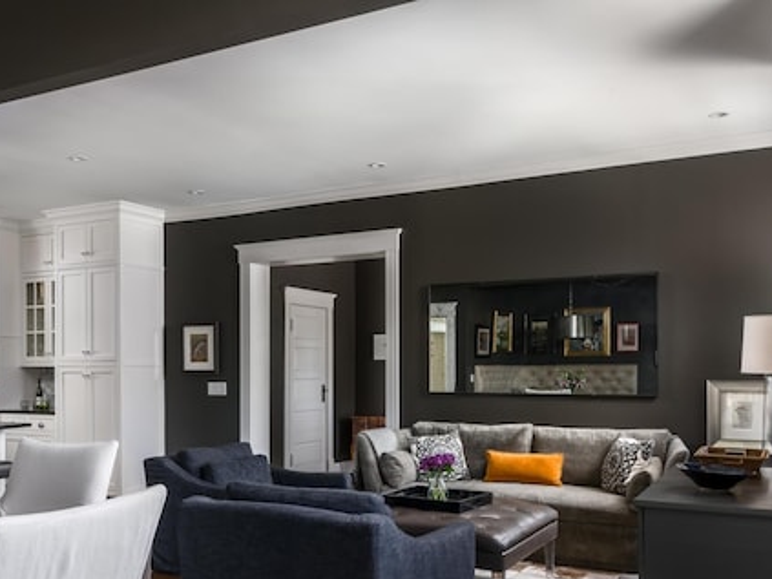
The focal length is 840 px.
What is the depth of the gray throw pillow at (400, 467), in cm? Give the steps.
Endpoints: (397, 449), (397, 489)
True size: about 26.7 cm
Size in pixels = 489 - 449 = 40 px
Depth = focal length * true size / size in pixels = 840 * 26.7 / 40 = 560.7 cm
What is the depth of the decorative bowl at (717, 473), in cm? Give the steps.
Endpoints: (679, 468), (747, 477)
True size: about 28.5 cm
Size in pixels = sqrt((747 - 679)^2 + (477 - 468)^2) = 69 px
Depth = focal length * true size / size in pixels = 840 * 28.5 / 69 = 347.0 cm
